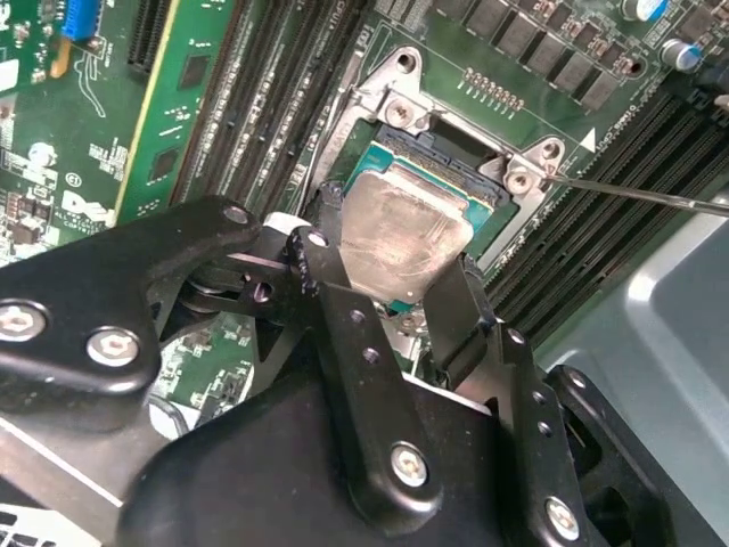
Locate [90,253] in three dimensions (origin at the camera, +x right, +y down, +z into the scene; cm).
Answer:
(-4.5, -0.3, 7.4)

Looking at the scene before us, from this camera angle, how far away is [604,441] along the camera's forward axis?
9.7cm

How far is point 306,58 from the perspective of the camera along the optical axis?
0.434 feet

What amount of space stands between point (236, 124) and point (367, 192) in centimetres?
4.7

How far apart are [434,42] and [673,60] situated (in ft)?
0.226

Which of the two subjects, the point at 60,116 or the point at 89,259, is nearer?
the point at 89,259

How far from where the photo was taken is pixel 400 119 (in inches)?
5.44

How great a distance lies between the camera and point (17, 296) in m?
0.060

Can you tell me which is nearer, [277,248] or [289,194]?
[277,248]

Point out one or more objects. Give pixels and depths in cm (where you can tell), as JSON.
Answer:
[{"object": "cpu", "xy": [408, 227], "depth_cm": 14.3}, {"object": "thin locking lever", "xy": [644, 196]}]

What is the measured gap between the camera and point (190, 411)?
0.227 meters

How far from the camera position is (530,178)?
14.8 cm

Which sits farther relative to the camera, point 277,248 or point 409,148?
point 409,148

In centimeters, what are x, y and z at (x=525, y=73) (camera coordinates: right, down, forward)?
(4.9, -5.9, 13.5)

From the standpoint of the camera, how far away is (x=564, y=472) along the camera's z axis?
0.254 feet

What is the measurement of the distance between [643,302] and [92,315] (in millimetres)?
182

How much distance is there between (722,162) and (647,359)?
0.234ft

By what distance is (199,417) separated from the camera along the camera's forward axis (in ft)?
0.748
